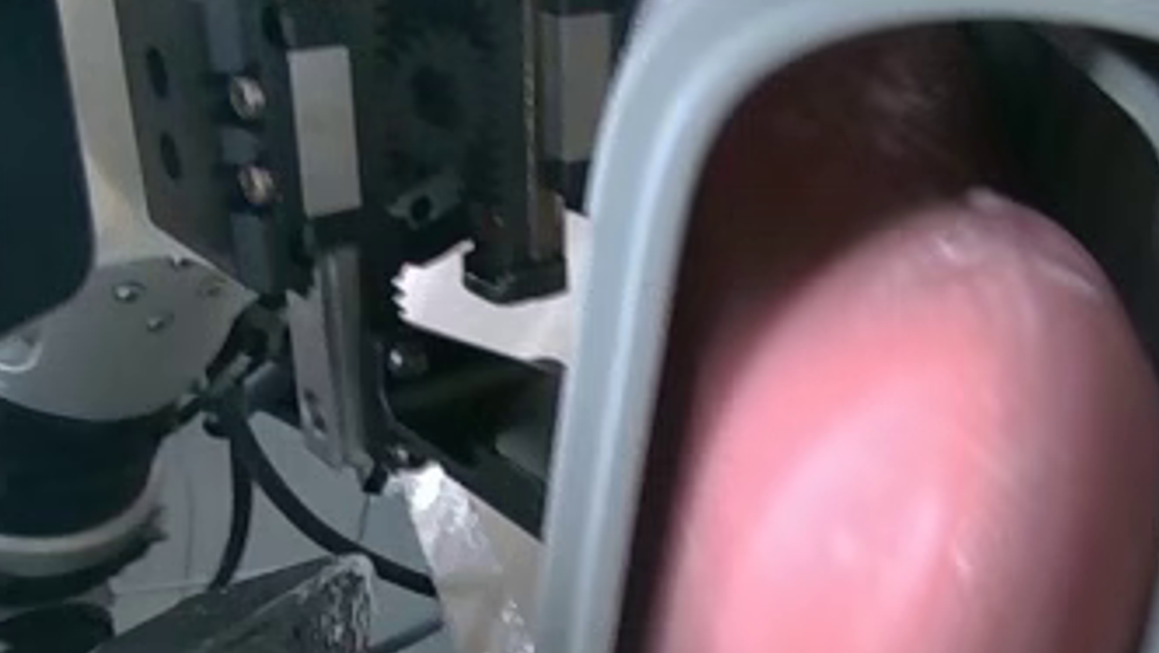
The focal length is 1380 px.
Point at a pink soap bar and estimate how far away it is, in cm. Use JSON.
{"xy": [923, 455], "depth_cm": 6.3}
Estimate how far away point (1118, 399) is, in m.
0.064
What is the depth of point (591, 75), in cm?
15.8
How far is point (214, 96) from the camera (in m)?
0.148
